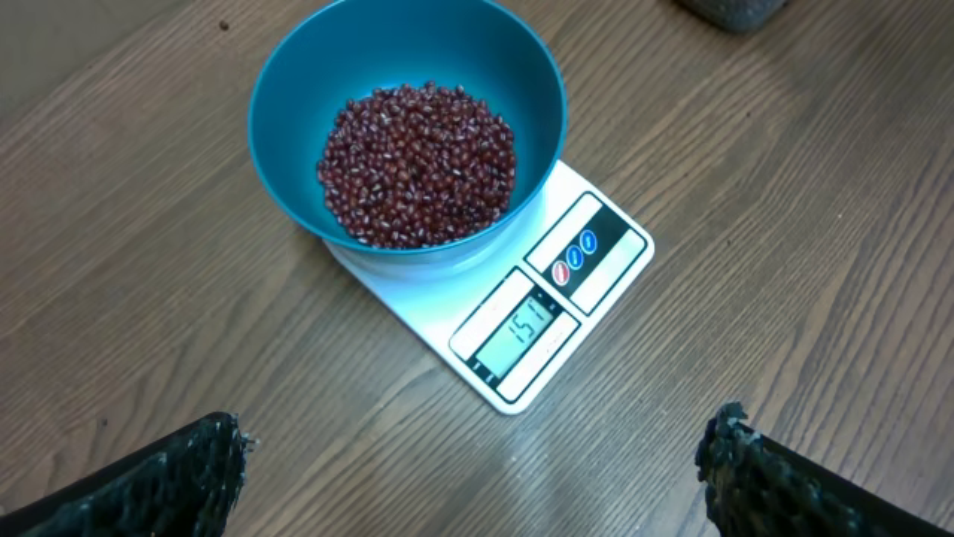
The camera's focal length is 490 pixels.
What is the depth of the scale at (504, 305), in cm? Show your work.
Physical size ≈ 15.1 cm
Opposite edges: (417, 335), (569, 168)
Size in pixels = √((569 - 417)² + (335 - 168)²) = 226 px
Depth = focal length · physical size / size in pixels = 490 · 15.1 / 226 = 32.7 cm
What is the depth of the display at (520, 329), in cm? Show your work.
Physical size ≈ 5.2 cm
Opposite edges: (487, 368), (542, 305)
Size in pixels = √((542 - 487)² + (368 - 305)²) = 84 px
Depth = focal length · physical size / size in pixels = 490 · 5.2 / 84 = 30.3 cm
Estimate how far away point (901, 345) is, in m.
0.315
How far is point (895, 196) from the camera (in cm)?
35.0
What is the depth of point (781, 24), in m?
0.402
